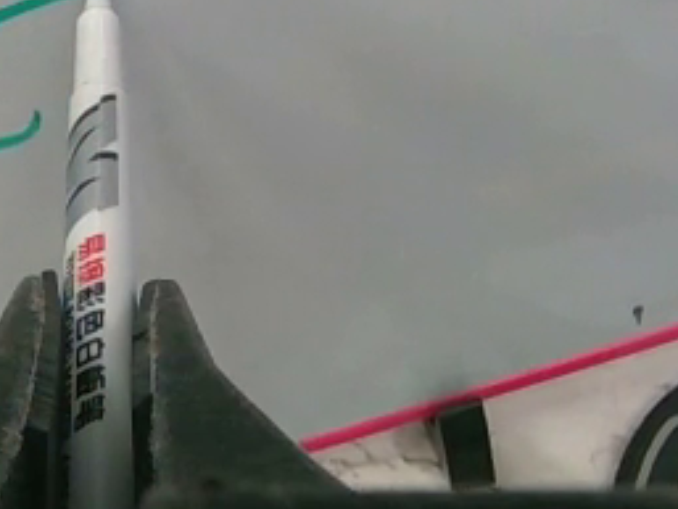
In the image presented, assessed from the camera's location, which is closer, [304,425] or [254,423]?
[254,423]

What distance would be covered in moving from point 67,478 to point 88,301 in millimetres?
30

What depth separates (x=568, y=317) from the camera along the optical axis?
0.297 meters

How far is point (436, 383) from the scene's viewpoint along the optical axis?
0.302 meters

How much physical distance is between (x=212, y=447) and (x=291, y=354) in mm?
187

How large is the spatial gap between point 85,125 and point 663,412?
21.4 centimetres

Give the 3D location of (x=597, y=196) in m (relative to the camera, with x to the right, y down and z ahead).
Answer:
(0.062, -0.015, 0.267)

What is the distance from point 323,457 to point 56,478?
22.4cm

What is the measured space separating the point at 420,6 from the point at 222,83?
0.043m

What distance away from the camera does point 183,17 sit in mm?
202

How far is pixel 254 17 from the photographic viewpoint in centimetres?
20.6

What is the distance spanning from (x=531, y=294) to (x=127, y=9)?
139 millimetres

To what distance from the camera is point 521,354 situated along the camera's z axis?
0.303 metres

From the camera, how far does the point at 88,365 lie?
120mm

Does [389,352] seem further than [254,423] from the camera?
Yes

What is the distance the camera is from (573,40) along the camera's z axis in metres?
0.232

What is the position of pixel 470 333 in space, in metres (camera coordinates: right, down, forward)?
(0.034, 0.021, 0.290)

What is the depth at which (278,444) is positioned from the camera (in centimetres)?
9.2

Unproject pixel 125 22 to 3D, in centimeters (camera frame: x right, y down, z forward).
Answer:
(-4.2, -4.6, 19.9)

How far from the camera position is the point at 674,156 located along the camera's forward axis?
0.869 feet
